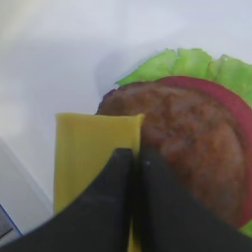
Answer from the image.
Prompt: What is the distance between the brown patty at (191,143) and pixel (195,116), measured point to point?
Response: 0.5 inches

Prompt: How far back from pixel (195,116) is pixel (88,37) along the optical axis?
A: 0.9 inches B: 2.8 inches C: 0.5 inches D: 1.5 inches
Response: B: 2.8 inches

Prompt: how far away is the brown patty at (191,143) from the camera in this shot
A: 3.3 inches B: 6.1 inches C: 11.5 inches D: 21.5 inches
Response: B: 6.1 inches

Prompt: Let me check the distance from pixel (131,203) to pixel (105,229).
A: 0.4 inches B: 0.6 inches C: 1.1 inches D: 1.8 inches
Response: D: 1.8 inches

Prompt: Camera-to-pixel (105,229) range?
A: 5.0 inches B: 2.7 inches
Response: B: 2.7 inches

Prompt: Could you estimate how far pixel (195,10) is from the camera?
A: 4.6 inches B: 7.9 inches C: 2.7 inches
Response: B: 7.9 inches

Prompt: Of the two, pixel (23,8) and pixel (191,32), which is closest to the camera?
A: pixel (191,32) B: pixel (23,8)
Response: A: pixel (191,32)

